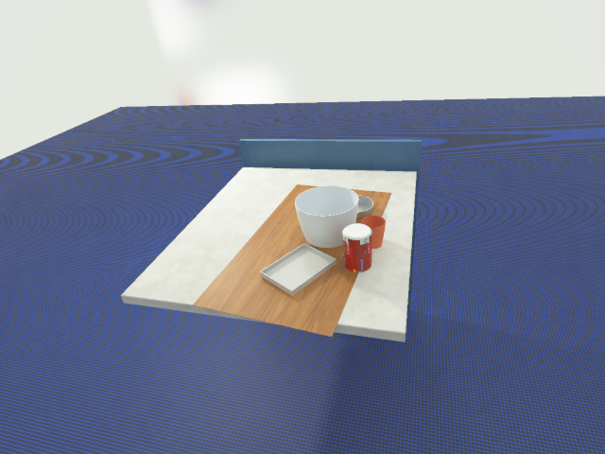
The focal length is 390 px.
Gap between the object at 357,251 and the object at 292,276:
0.021 meters
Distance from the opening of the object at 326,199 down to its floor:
0.114 meters
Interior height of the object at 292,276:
0.013 meters
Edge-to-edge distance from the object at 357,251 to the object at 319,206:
0.048 meters
